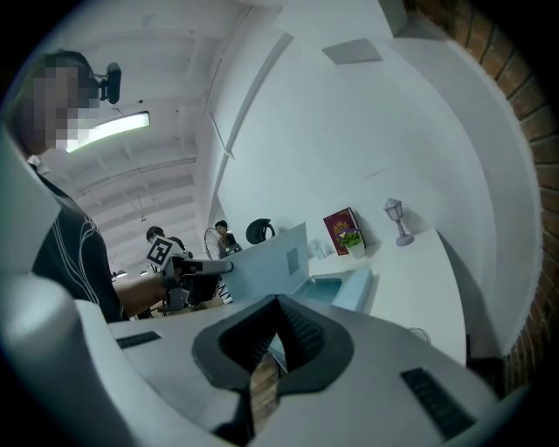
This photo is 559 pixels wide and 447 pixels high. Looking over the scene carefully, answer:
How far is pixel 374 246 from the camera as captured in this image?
53.3cm

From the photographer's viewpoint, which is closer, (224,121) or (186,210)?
(224,121)

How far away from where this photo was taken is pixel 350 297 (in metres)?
0.263

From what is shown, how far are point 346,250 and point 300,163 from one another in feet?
1.805

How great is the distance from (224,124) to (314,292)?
5.610 feet

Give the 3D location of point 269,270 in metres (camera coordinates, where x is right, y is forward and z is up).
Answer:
(-0.028, 0.356, -0.118)

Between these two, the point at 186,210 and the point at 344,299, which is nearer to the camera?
the point at 344,299

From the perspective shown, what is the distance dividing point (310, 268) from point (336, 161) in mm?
577

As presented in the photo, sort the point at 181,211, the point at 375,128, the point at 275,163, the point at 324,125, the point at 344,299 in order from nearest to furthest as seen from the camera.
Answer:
1. the point at 344,299
2. the point at 375,128
3. the point at 324,125
4. the point at 275,163
5. the point at 181,211

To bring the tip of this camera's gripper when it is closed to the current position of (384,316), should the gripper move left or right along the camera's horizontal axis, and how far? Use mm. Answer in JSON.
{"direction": "right", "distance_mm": 222}

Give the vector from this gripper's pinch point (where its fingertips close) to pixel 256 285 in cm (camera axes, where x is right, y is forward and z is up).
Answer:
(-5.4, 22.3, -10.1)

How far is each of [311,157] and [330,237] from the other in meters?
0.467

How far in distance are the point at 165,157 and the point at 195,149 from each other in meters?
0.630

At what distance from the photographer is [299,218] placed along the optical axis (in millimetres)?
888

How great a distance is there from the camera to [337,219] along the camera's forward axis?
616mm

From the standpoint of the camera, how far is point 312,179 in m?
0.713

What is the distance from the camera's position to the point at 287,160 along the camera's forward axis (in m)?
0.795

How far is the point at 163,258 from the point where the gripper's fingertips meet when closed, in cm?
25.2

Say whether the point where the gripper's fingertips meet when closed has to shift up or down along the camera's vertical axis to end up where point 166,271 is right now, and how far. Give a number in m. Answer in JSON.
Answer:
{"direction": "down", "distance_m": 0.032}

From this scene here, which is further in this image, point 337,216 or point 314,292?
point 337,216

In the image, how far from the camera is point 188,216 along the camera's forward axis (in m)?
4.278

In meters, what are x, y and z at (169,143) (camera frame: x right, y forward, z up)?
(-2.146, 1.843, 1.641)

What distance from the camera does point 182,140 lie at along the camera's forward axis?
169.4 cm

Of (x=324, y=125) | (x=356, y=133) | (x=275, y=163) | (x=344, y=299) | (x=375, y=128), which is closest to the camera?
(x=344, y=299)

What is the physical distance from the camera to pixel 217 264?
0.257 m

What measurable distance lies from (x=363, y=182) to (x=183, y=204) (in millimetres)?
4716

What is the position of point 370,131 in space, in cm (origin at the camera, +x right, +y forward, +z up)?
(37.8, 40.8, 40.1)
